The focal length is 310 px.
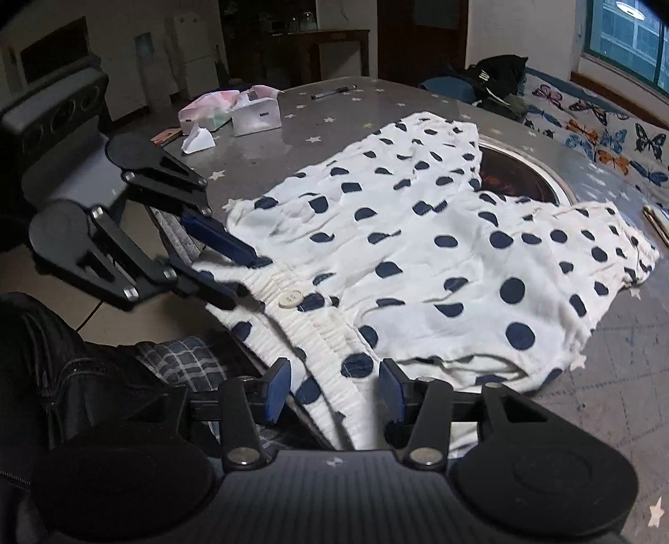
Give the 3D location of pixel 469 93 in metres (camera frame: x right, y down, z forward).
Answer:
(0.711, -1.038, 1.309)

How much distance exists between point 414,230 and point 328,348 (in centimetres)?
13.7

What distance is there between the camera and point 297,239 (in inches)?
10.24

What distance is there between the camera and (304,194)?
299 millimetres

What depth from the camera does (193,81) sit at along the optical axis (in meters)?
3.550

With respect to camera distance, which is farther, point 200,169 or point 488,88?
point 488,88

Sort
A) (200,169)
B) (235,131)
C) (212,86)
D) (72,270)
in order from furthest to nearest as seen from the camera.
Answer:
(212,86)
(235,131)
(200,169)
(72,270)

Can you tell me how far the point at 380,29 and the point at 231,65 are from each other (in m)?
3.029

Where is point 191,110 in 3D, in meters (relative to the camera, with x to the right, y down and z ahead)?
(-0.288, -0.355, 0.498)

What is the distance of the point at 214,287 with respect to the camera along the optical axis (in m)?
0.176

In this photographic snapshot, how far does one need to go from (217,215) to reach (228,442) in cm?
31.1

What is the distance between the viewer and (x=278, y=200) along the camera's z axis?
295 millimetres

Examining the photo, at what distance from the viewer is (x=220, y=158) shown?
43.3 cm

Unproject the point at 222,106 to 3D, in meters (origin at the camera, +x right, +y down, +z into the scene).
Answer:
(-0.213, -0.342, 0.483)

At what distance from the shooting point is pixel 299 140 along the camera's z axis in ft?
1.470

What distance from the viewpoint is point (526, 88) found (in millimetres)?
1368

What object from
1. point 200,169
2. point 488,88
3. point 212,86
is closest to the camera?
point 200,169

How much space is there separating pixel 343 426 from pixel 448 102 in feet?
2.392

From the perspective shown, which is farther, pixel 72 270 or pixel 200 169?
pixel 200 169

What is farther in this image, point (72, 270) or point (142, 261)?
point (142, 261)

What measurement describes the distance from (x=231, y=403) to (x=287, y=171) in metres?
0.355

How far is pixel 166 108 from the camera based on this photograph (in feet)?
12.028

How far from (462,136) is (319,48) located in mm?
3308
